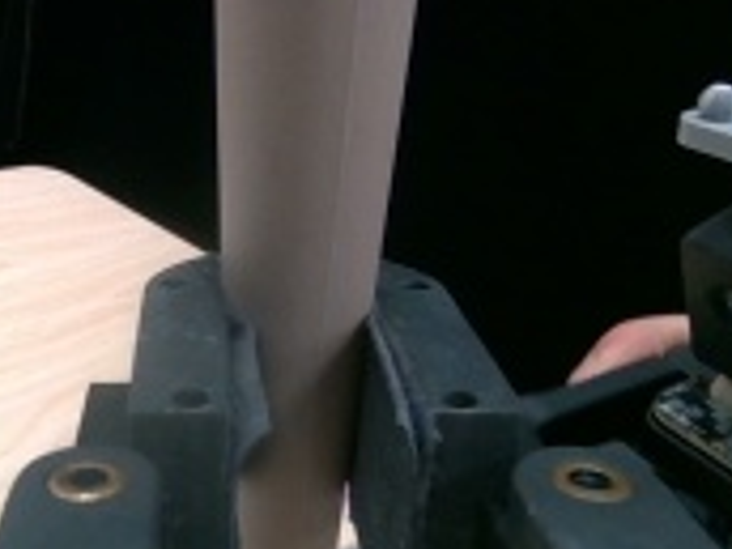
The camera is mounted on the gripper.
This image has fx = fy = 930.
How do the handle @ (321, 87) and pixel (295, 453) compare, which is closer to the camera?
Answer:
handle @ (321, 87)
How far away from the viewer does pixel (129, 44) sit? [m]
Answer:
1.404
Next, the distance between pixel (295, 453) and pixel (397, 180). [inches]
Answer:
47.2
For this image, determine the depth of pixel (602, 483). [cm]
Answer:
7.8
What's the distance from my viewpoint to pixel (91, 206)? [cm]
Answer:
62.4
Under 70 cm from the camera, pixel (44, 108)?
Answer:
no
